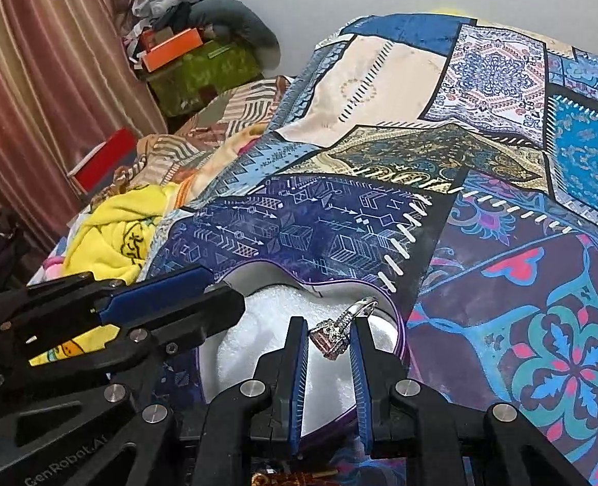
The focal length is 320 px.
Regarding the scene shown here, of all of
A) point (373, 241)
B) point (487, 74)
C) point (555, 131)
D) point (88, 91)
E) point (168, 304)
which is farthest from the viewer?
point (88, 91)

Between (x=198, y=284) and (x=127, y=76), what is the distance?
5.873 ft

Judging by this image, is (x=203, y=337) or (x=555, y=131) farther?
(x=555, y=131)

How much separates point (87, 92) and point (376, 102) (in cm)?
166.6

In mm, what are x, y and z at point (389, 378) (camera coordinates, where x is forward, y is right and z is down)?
(82, 25, 39)

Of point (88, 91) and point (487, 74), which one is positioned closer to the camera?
point (487, 74)

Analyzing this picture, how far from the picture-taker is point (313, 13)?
118.4cm

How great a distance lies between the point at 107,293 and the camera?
0.414ft

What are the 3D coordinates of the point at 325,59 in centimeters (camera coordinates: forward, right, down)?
(46.7, 4.0, -30.9)

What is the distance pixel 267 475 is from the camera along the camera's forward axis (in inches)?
4.56

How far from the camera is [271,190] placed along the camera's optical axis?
23.9cm

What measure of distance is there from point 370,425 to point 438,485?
0.03 m

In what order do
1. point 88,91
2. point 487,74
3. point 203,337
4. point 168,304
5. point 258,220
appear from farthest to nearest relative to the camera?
point 88,91
point 487,74
point 258,220
point 168,304
point 203,337

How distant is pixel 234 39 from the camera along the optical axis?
133.7cm

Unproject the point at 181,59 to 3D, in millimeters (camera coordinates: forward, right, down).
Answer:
(1202, -549, -836)

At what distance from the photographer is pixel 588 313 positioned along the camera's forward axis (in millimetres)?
109

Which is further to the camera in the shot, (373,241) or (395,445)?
(373,241)

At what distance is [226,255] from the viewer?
8.70 inches

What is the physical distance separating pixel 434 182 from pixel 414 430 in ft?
0.56

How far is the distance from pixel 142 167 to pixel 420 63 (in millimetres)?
764

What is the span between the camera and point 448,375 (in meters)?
0.13

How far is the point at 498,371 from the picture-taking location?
0.11 meters

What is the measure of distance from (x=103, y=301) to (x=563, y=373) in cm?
21.3
